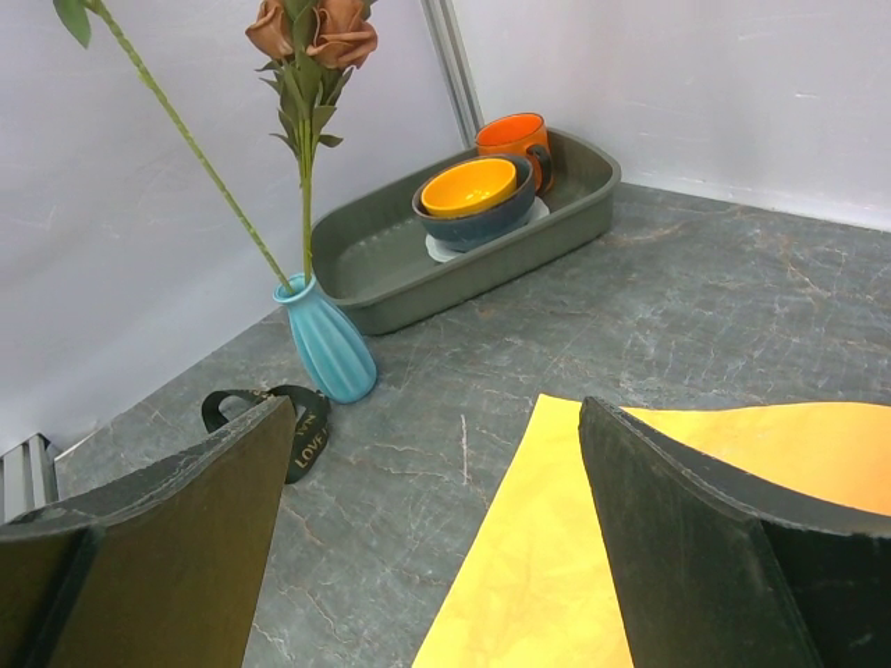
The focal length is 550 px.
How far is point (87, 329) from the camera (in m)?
0.644
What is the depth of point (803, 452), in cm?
31.7
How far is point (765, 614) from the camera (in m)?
0.066
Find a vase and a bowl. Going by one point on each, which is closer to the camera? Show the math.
Vase: at (332, 348), depth ≈ 47.3 cm
Bowl: at (471, 187), depth ≈ 62.4 cm
Depths: 47.3 < 62.4
Answer: vase
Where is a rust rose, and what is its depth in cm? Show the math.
Pixel: (344, 41)
Edges: (316, 34), (376, 34)
Size in pixels = 376 − 316 = 60 px
True size ≈ 3.8 cm
Depth = focal length × true size / size in pixels = 550 × 3.8 / 60 = 34.8 cm
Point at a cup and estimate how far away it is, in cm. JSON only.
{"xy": [521, 132], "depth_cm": 67.4}
